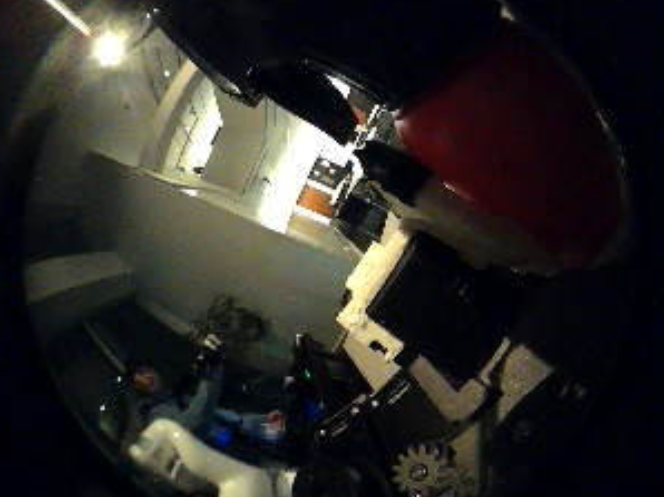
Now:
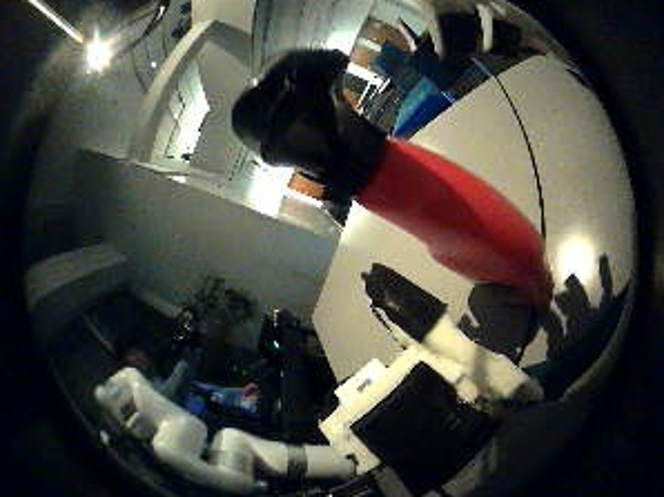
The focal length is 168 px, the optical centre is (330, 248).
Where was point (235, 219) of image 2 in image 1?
[250, 237]
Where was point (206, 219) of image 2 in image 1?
[220, 236]
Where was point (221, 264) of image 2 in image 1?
[235, 282]
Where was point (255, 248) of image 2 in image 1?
[270, 267]
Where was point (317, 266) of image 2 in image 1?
[333, 286]
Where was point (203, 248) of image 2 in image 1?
[216, 265]
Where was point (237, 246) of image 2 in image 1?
[252, 264]
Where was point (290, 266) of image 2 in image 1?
[306, 286]
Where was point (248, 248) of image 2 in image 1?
[263, 267]
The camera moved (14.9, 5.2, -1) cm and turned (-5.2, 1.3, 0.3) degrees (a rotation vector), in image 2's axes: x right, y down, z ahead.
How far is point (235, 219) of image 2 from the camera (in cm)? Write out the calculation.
Same point in image 1: (250, 237)
Lens distortion: too large to triangulate
Depth by eye ≈ 165.2 cm
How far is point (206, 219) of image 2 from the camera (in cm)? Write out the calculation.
Same point in image 1: (220, 236)
Lens distortion: too large to triangulate
Depth by eye ≈ 158.0 cm
